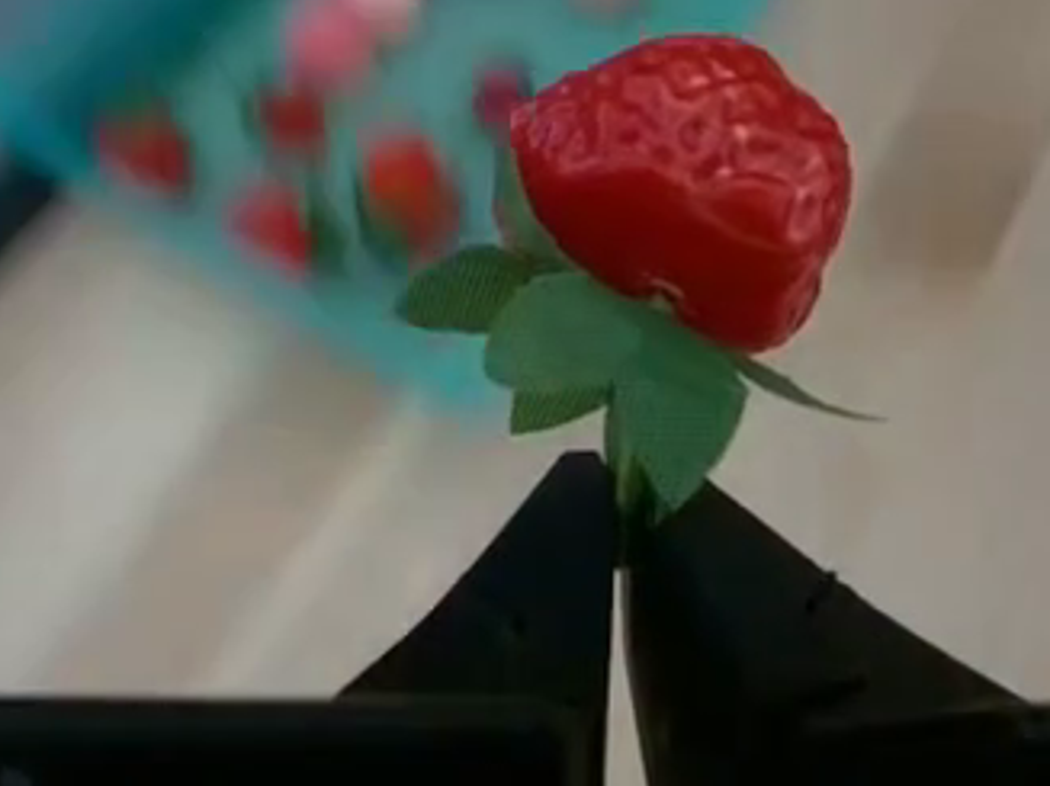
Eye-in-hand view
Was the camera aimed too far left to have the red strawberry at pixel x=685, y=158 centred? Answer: Yes
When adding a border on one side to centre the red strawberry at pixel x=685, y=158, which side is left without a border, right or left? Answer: Left
